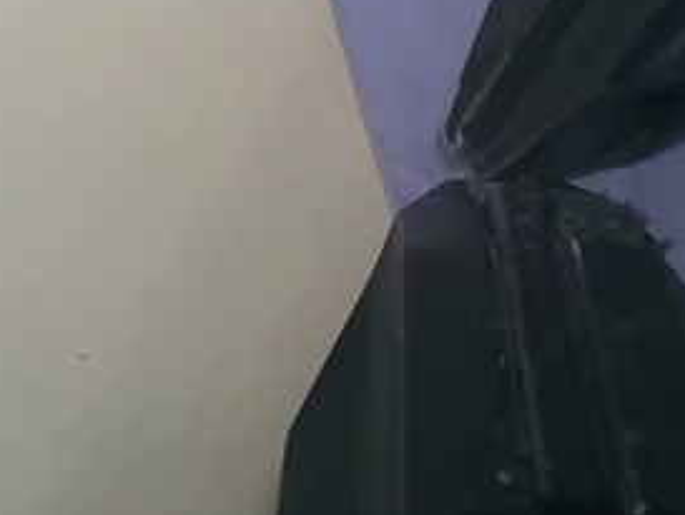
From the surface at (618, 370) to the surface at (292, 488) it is 22 mm.
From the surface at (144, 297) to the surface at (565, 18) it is 48 mm.
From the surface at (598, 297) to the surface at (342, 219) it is 38 mm.
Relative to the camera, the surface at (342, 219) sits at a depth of 100 mm.
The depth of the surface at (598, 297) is 67 mm.
